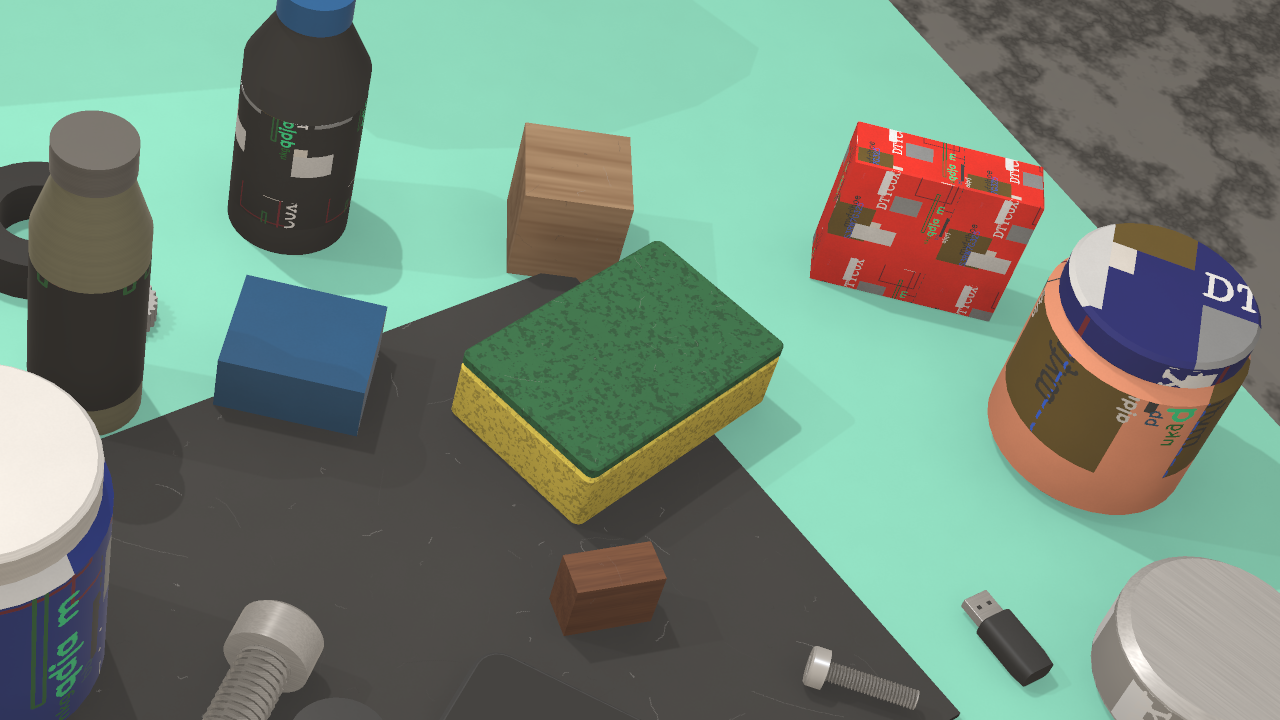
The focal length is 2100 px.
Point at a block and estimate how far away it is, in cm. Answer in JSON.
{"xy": [607, 588], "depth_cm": 76.2}
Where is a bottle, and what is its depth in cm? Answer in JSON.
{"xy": [91, 268], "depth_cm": 72.9}
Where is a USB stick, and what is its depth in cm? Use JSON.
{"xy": [1007, 639], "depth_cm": 81.2}
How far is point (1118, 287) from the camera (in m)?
0.836
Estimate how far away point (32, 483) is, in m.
0.641
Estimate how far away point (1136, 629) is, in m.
0.797
